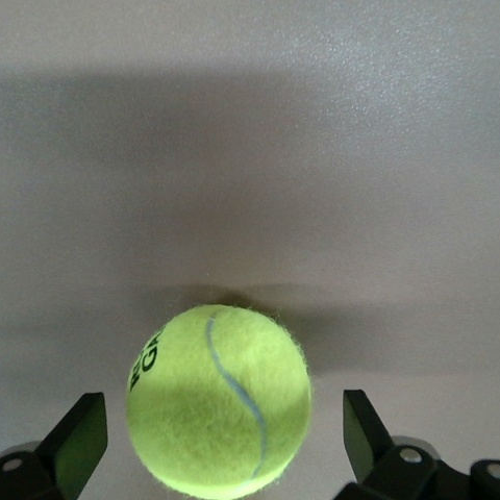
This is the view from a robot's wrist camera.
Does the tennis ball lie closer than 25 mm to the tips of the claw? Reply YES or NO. NO
